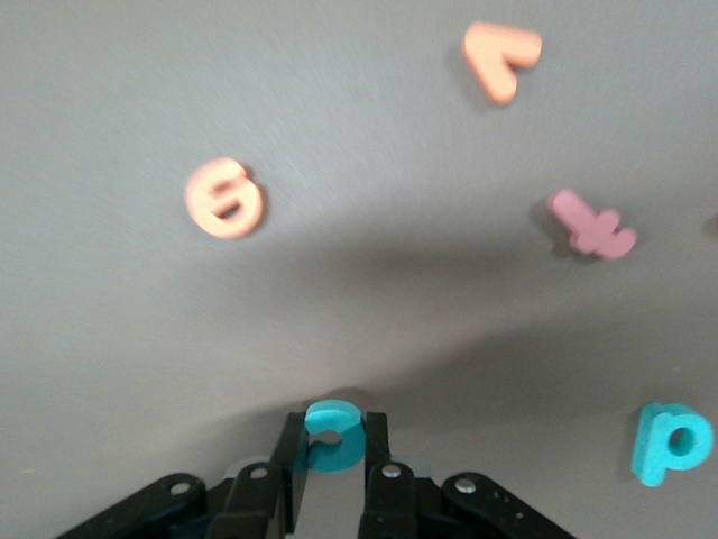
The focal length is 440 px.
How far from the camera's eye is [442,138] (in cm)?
15.6

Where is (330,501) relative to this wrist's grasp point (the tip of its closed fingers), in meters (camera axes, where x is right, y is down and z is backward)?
(-0.003, 0.031, -0.013)

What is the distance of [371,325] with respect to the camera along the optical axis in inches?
6.53

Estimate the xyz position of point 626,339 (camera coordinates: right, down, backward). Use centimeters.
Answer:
(10.2, 2.5, -16.7)

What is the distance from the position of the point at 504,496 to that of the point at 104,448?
0.510 feet

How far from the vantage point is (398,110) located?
0.506ft

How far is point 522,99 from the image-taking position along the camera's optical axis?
0.503 feet

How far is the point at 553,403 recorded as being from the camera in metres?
0.171

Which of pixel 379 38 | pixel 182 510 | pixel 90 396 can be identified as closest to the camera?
pixel 182 510

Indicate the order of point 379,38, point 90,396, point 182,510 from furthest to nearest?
point 90,396
point 379,38
point 182,510

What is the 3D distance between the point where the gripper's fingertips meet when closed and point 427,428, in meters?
0.037

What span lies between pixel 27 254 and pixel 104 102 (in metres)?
0.064

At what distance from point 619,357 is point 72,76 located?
228 millimetres

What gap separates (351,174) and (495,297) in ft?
0.231

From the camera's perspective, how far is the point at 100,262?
162 mm

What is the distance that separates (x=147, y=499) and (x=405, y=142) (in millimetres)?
133

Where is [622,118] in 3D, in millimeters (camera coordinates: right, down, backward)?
(93, -56, -154)

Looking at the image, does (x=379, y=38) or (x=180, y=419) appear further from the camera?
(x=180, y=419)

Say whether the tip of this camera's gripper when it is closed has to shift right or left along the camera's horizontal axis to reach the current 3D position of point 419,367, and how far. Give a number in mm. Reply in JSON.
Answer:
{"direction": "right", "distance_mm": 32}

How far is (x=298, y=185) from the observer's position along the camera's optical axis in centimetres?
15.8

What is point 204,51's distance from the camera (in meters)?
0.151

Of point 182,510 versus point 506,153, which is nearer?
point 182,510

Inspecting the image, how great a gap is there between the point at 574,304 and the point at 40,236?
0.203 metres

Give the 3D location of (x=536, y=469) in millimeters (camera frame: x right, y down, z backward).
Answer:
(71, 79, -175)

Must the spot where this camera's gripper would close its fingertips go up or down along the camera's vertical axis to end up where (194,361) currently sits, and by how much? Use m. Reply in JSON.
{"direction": "up", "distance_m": 0.029}

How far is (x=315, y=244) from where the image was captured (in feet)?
0.529

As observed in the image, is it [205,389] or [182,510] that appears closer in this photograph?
[182,510]
